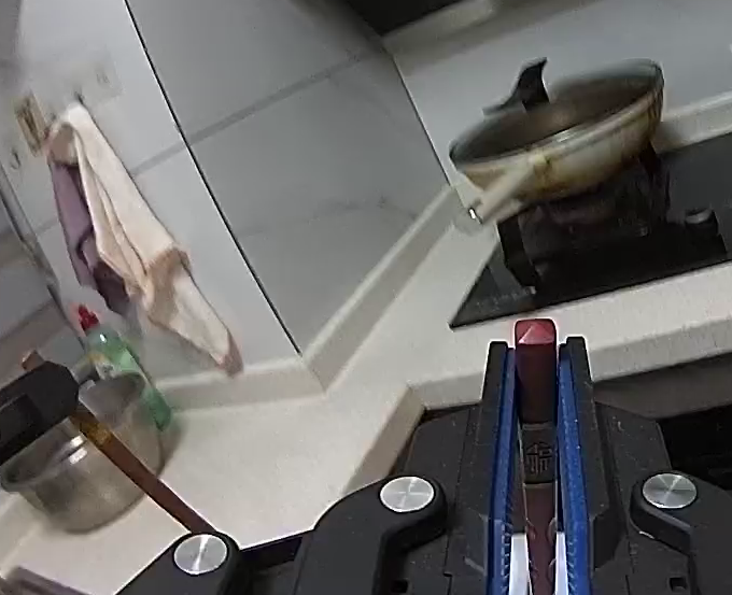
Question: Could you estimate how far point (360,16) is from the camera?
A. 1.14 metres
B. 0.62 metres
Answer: A

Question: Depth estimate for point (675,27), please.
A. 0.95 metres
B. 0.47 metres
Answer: A

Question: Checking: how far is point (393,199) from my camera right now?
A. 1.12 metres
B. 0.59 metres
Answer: A

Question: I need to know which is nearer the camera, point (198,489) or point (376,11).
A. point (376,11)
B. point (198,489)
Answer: B

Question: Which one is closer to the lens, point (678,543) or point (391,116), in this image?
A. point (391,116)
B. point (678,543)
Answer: B

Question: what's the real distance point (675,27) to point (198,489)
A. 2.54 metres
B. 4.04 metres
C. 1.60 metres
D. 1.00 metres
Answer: D

